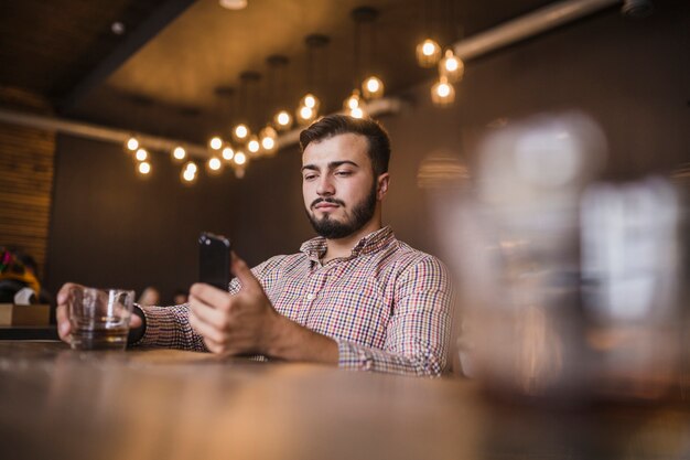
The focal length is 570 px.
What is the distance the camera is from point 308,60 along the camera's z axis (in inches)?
182

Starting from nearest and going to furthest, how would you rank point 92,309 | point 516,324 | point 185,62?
1. point 516,324
2. point 92,309
3. point 185,62

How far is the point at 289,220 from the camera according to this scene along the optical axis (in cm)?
646

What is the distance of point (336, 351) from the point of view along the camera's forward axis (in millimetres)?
1013

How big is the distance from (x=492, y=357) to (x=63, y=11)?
4.83 meters

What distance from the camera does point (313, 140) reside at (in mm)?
1658

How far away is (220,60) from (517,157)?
2.47 metres

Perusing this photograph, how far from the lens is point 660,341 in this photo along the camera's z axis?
3236mm

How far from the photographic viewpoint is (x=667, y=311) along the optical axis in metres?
3.16

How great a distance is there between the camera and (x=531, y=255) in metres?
3.95

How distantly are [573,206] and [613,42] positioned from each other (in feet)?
3.51

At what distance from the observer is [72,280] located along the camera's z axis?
6074 millimetres

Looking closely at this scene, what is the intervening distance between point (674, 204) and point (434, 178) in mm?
1982

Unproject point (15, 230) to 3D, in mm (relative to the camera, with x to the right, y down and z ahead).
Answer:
(-3329, 0, 5805)

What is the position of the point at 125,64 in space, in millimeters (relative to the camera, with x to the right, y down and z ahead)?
(-1820, -1369, 4750)

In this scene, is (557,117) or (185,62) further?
(185,62)

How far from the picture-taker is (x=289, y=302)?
1554 millimetres

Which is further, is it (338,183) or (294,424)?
(338,183)

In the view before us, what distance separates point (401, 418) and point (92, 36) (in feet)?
16.9

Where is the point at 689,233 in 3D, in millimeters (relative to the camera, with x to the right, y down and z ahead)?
(1862, 18, 3102)

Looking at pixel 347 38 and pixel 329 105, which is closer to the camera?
pixel 347 38

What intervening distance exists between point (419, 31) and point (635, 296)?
89.4 inches

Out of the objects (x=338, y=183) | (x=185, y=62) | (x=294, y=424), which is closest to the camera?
(x=294, y=424)
